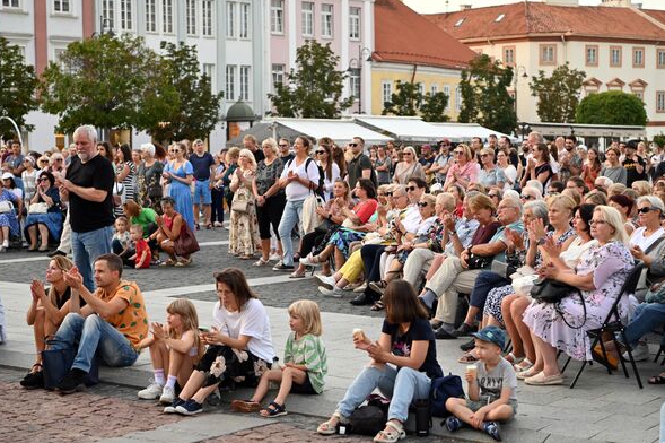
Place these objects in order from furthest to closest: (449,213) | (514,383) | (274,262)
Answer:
(274,262) > (449,213) > (514,383)

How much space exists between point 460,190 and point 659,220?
11.6ft

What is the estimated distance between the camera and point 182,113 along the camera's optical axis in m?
55.4

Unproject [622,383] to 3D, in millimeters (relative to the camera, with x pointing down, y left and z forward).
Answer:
(1256, -2250, 9815)

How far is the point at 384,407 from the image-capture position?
863 centimetres

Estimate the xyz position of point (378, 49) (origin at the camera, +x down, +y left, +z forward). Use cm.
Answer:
(-1040, -280, 7645)

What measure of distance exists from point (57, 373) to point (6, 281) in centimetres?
782

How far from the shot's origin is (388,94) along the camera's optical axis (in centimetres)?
7595

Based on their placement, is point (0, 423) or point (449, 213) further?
point (449, 213)

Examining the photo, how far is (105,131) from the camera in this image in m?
48.3

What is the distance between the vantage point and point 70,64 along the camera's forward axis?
46.5 m

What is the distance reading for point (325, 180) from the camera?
63.4ft

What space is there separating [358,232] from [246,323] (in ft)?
21.0

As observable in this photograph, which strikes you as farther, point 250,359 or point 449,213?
point 449,213

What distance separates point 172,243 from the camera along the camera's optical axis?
63.1 ft

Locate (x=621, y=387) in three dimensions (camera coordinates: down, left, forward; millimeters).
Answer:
(1266, -2213, 9690)

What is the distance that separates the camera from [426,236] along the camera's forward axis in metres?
13.7

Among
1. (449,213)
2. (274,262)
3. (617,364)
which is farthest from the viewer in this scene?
(274,262)

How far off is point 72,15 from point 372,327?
4706 centimetres

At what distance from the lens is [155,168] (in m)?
22.1

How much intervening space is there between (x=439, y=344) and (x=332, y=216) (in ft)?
16.6

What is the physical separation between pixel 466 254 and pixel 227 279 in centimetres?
328

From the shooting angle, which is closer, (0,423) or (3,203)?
(0,423)
